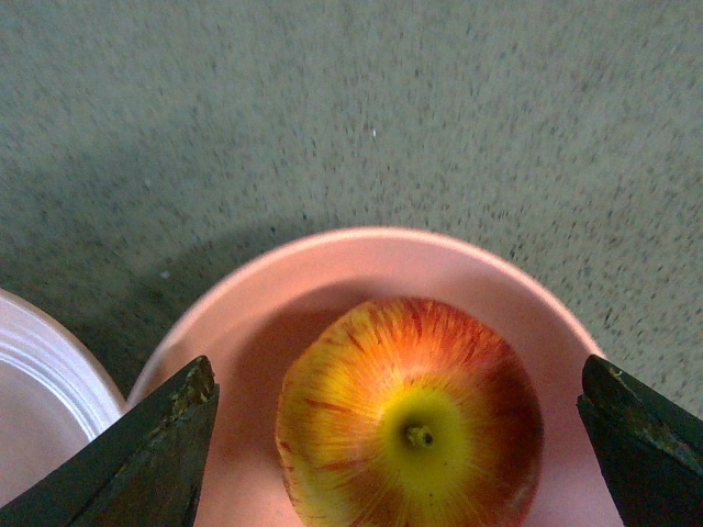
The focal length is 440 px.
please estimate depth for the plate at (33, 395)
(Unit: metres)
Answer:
about 0.142 m
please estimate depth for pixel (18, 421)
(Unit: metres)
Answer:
about 0.142 m
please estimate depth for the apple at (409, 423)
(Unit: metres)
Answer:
about 0.101 m
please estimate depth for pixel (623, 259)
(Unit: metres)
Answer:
about 0.202 m
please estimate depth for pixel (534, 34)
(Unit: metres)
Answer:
about 0.247 m
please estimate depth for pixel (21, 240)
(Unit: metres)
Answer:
about 0.175 m
